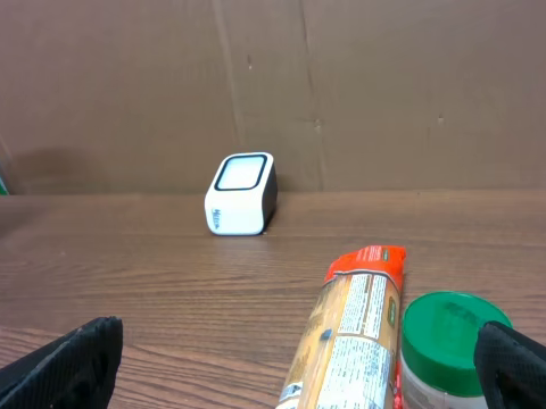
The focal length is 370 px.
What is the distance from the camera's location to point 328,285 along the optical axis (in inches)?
14.22

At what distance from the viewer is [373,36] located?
0.522 metres

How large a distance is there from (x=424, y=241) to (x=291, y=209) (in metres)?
0.224

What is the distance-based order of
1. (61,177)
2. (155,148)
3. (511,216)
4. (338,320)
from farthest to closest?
(61,177)
(155,148)
(511,216)
(338,320)

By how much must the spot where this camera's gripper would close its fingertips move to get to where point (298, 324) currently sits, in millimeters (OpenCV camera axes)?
(19, 84, 270)

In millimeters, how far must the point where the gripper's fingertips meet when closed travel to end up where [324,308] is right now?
242

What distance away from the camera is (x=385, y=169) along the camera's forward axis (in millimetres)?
600

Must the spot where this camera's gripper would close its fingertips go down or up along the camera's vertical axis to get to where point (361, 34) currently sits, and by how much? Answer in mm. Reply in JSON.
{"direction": "up", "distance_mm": 282}

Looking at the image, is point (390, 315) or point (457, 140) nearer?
point (390, 315)

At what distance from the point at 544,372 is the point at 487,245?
1.366 feet

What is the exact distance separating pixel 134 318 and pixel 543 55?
60.2cm

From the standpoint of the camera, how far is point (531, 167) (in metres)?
0.515

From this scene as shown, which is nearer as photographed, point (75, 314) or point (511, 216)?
point (75, 314)

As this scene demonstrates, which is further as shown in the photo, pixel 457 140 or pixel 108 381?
pixel 457 140

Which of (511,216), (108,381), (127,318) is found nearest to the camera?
(108,381)

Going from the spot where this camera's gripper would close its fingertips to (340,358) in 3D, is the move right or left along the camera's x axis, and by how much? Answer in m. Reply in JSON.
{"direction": "right", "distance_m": 0.042}

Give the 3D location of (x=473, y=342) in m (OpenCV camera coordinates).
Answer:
(0.118, 0.081, 0.207)

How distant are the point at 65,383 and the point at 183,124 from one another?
2.185ft

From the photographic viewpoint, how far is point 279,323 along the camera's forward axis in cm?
37.1

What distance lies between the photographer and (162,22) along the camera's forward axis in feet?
2.071

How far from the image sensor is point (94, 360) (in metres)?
0.087

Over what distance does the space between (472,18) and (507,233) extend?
0.942 feet

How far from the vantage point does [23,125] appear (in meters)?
0.864

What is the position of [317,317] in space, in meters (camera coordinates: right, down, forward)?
(0.040, 0.100, 0.323)

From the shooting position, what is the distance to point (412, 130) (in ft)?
1.827

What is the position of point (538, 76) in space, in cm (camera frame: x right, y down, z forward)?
(35.8, -17.3, 46.7)

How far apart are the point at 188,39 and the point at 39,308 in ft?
1.502
